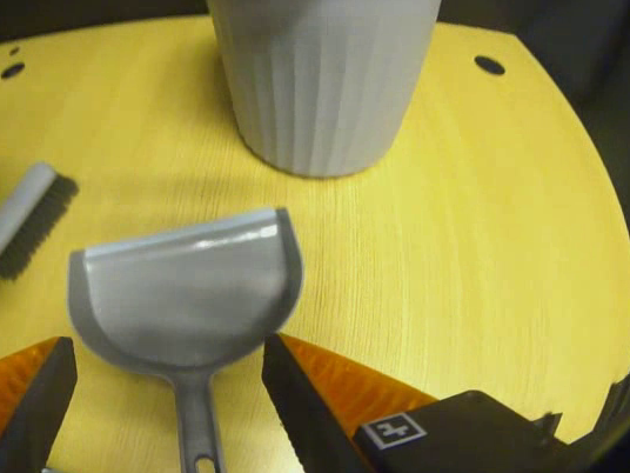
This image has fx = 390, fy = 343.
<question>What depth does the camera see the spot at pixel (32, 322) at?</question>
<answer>about 28.5 cm</answer>
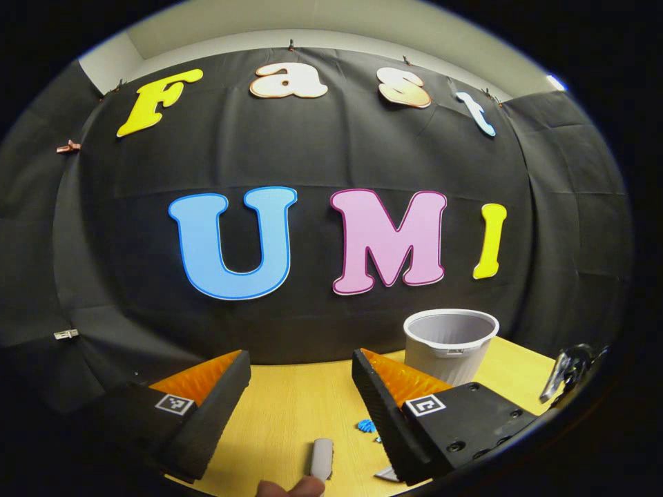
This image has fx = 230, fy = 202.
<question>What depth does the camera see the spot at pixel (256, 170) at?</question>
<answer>about 46.7 cm</answer>
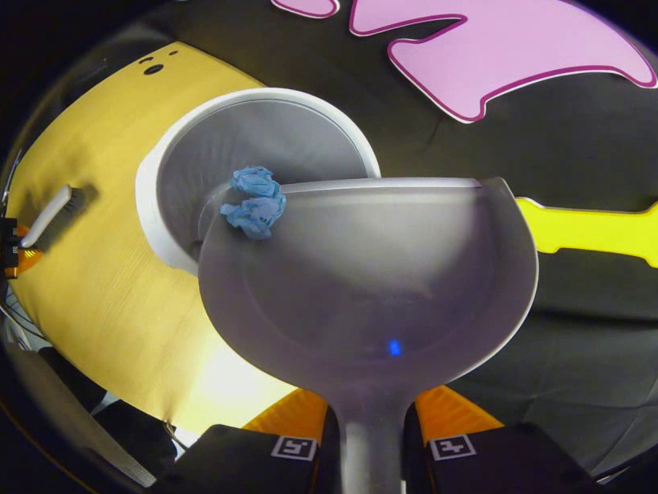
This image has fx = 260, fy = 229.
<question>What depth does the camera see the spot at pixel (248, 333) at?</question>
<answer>about 14.5 cm</answer>
